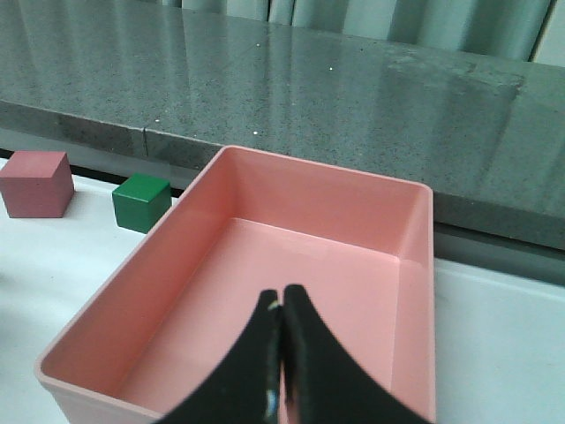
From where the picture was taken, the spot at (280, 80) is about 717 mm away.
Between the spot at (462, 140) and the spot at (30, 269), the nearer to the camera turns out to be the spot at (30, 269).
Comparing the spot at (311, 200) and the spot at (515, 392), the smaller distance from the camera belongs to the spot at (515, 392).
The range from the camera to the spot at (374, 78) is 767 mm.
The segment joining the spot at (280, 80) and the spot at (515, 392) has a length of 540 mm.
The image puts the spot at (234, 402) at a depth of 66 mm.
